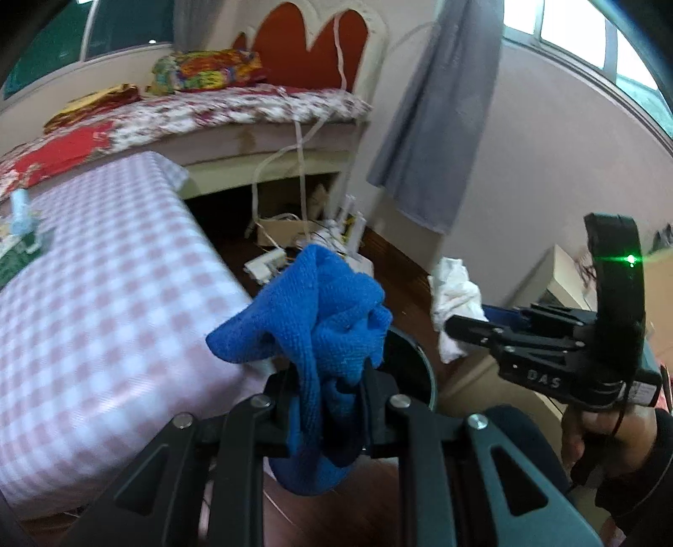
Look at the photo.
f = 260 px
Seen from the camera, point (360, 418) lies at a depth of 8.3 cm.
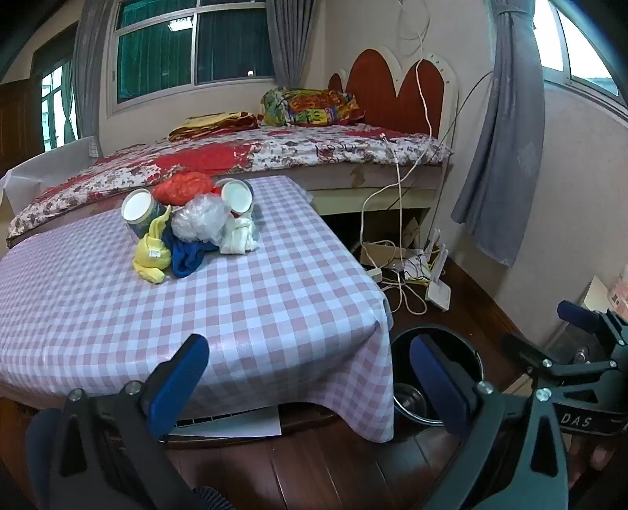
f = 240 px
Seen from the camera, point (299, 401) lies at a depth of 36.7 cm.
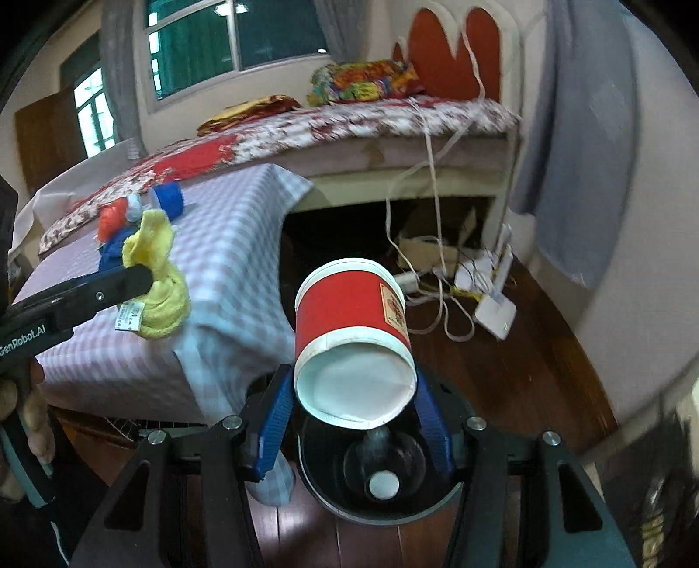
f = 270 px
Seen from the camera, point (234, 96) lies at a depth of 155.2 cm.
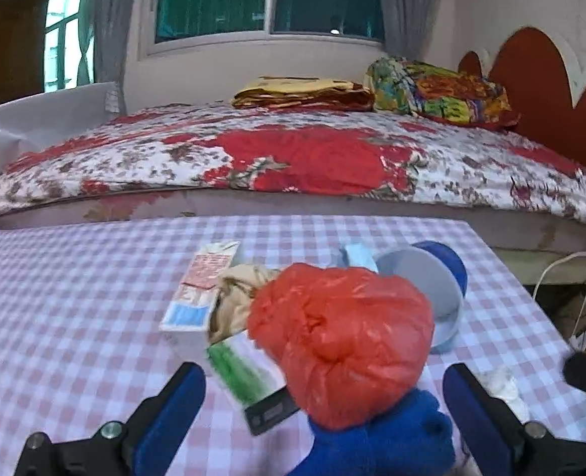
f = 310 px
Seen from the camera, point (114, 227) lies at a depth of 42.1 cm.
